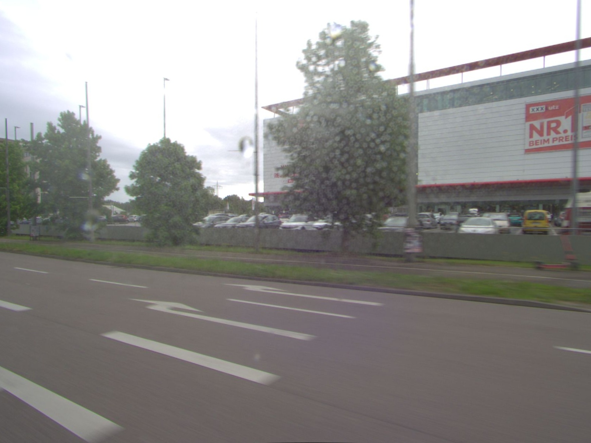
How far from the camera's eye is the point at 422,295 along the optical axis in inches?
324

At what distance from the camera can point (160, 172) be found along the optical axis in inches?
983

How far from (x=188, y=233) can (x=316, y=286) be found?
15.0 m

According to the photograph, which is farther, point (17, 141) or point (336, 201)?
point (17, 141)

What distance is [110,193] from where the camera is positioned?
30.9 meters

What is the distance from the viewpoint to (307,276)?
10.4 m

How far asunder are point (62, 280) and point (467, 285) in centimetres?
1098

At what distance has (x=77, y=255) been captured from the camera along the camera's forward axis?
18.0 metres

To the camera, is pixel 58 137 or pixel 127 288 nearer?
pixel 127 288

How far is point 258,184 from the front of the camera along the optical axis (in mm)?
18130

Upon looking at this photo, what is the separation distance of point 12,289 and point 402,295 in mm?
9418

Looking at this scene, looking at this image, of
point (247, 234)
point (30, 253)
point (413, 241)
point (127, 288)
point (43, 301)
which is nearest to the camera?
point (43, 301)

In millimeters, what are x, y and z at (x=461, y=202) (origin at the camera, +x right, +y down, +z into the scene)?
(31345, -3491, 67149)

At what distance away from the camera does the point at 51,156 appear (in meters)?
29.8

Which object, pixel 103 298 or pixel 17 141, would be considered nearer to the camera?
pixel 103 298

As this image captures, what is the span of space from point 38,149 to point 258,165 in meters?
24.0

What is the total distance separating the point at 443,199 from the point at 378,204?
5844 cm

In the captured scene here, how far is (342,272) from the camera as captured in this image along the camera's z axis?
33.5ft

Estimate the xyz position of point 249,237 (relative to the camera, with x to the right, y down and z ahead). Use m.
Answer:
(-3.36, 1.16, 27.17)

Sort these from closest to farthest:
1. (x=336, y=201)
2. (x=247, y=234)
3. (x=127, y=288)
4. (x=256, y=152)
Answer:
(x=127, y=288)
(x=336, y=201)
(x=256, y=152)
(x=247, y=234)

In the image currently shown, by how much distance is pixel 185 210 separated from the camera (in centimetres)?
2276

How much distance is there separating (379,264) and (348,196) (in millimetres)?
2828

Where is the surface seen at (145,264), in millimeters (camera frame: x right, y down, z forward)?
(-5930, 1666, 14648)
